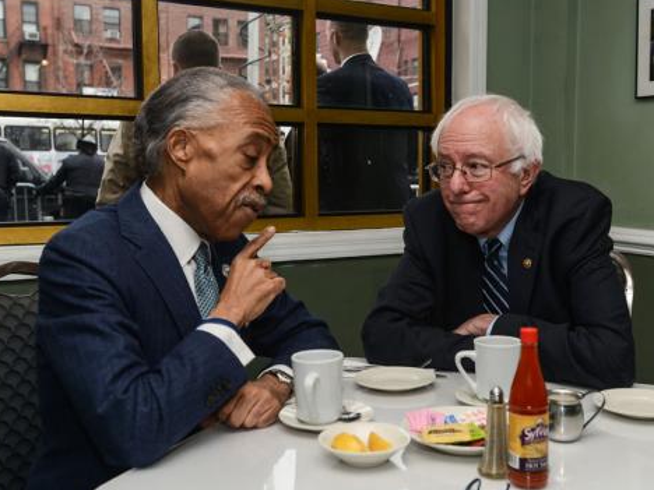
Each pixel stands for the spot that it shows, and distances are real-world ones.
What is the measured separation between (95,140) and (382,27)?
1.27 meters

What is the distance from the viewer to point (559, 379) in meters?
1.50

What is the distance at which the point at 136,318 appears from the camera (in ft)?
4.25

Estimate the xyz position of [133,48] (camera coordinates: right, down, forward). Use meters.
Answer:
(-0.67, -0.69, 2.52)

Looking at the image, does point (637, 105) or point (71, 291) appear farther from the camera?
point (637, 105)

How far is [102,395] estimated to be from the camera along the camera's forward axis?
43.4 inches

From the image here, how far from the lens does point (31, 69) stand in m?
2.39

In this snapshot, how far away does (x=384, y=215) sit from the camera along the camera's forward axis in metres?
3.02

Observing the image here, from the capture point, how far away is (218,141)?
1389mm

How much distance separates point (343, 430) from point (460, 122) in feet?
3.35

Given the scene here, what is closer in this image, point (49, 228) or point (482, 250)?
point (482, 250)

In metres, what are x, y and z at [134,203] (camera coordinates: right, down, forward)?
(-0.37, -0.08, 1.41)

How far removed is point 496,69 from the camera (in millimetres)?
3126

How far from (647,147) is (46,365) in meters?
2.40

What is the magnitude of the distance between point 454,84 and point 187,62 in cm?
118

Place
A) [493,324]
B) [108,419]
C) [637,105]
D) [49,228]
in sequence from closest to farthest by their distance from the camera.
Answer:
[108,419]
[493,324]
[49,228]
[637,105]

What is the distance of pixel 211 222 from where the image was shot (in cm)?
145

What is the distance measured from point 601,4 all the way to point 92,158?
214 centimetres

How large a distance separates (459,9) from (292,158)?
100 centimetres

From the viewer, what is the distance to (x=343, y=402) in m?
1.28

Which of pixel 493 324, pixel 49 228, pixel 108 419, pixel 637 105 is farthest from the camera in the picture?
pixel 637 105

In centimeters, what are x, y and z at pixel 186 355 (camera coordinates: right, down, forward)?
(-23, 18, 118)
